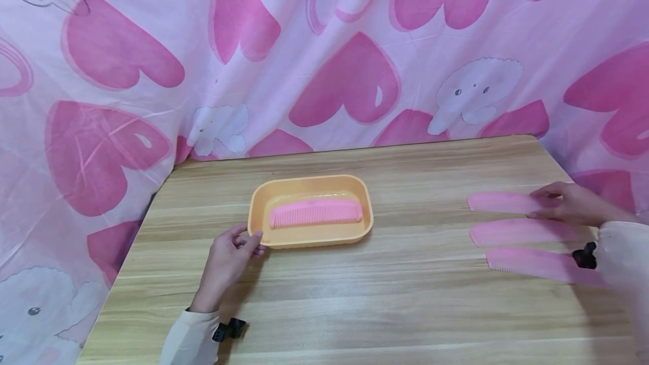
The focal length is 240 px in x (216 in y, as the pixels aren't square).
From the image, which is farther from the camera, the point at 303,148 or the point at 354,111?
the point at 303,148

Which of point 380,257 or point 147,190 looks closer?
point 380,257

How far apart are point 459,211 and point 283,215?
15.00 inches

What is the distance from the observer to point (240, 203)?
22.10 inches

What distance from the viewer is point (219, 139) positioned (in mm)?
604

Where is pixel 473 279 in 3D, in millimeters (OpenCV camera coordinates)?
(273, 198, 430)

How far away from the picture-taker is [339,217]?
50.3 cm

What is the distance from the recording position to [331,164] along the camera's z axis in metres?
0.633

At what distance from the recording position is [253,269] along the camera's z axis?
46.6 cm

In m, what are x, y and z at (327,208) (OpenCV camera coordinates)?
(0.008, 0.063, 0.503)

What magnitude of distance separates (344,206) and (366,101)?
0.268 metres

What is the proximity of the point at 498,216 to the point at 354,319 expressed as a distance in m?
0.378

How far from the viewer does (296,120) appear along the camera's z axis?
1.844 ft

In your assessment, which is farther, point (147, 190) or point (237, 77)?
point (147, 190)

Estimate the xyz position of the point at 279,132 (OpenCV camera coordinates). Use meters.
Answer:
(-0.108, -0.132, 0.576)

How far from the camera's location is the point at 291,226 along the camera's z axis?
0.506m

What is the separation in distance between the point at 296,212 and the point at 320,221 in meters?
0.055

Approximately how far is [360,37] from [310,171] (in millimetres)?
334

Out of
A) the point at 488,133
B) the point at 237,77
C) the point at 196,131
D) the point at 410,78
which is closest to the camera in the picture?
the point at 237,77

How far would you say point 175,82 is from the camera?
44.3cm

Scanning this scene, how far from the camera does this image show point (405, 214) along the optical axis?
517 mm

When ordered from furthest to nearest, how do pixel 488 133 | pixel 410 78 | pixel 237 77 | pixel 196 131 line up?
pixel 488 133 → pixel 196 131 → pixel 410 78 → pixel 237 77

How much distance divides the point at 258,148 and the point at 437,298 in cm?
52.7
